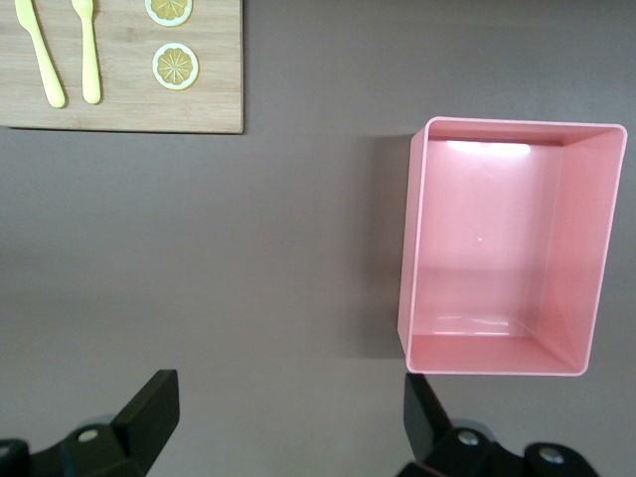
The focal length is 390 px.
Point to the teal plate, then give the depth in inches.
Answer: I don't see a teal plate.
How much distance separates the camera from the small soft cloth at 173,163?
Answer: I don't see a small soft cloth.
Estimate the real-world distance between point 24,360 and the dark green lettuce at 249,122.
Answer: I can't see the dark green lettuce here.
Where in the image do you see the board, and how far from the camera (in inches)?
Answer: 120,113, 20.1 inches
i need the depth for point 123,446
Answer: Its depth is about 4.3 inches.
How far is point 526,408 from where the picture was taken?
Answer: Depth: 24.4 inches.
